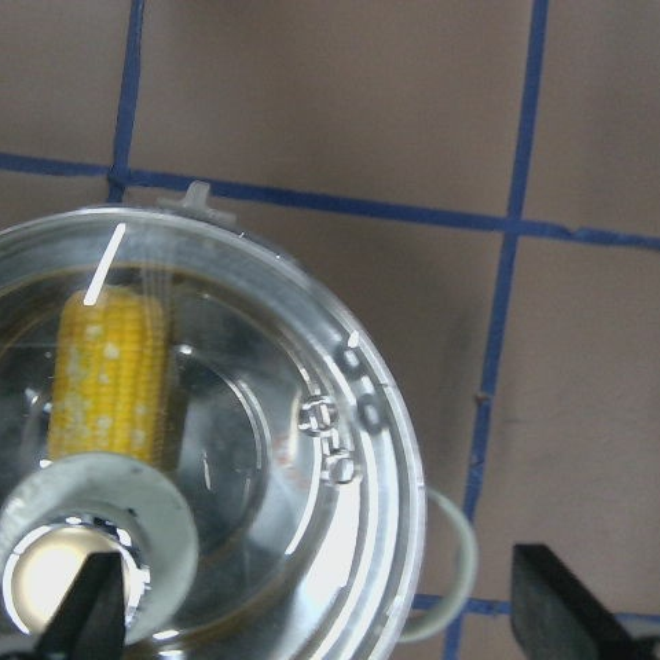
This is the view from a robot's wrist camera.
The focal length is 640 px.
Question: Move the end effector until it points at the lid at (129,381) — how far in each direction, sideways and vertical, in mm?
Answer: Move the gripper 74 mm left and 19 mm up.

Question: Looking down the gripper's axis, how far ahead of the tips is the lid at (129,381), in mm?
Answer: That'd be 135 mm.

